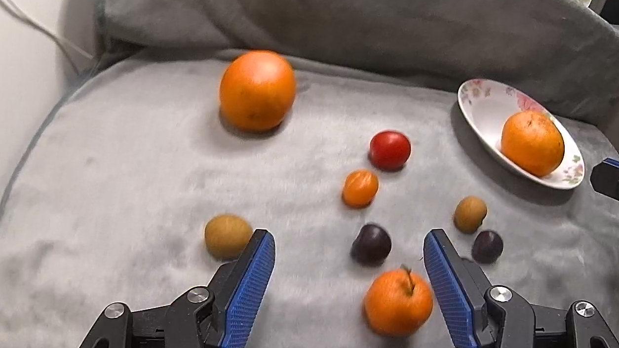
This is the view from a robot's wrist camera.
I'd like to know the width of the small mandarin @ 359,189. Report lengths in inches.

Close to 0.9in.

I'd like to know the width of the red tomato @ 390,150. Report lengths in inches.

Close to 1.3in.

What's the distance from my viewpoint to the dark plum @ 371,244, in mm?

It's roughly 176mm from the lens.

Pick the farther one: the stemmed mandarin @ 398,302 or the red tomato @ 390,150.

The red tomato is the farther one.

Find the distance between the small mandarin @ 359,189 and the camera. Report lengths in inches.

The small mandarin @ 359,189 sits about 8.1in away.

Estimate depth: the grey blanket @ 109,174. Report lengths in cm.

It's roughly 17.4cm from the lens.

